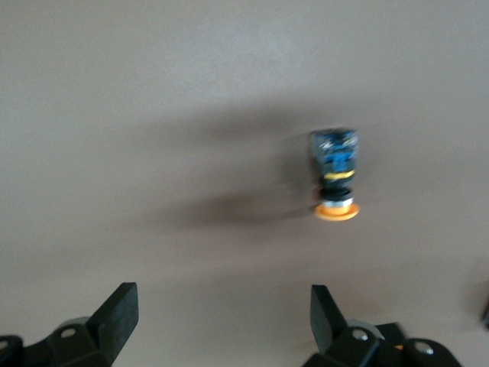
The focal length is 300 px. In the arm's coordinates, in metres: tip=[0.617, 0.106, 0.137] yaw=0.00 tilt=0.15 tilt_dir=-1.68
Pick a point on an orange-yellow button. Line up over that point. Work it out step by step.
Orange-yellow button: pixel (336, 212)
Where the gripper would land: (236, 208)
Error right in the image ≈ 0.094 m
Error up in the image ≈ 0.004 m
Image right, in the arm's axes = (cos(yaw), sin(yaw)) = (cos(0.00), sin(0.00)) = (1.000, 0.000)
Image up, in the arm's axes = (-sin(yaw), cos(yaw)) = (0.000, 1.000)
Move = error right × image right + error up × image up = 0.094 × (1.000, 0.000) + 0.004 × (0.000, 1.000) = (0.094, 0.004) m
New position = tip + move = (0.617, 0.106) + (0.094, 0.004) = (0.711, 0.110) m
Length of the move = √(0.094² + 0.004²) = 0.094 m
Lined up before moving (within 0.02 m)? 0.094 ≥ 0.02, so no
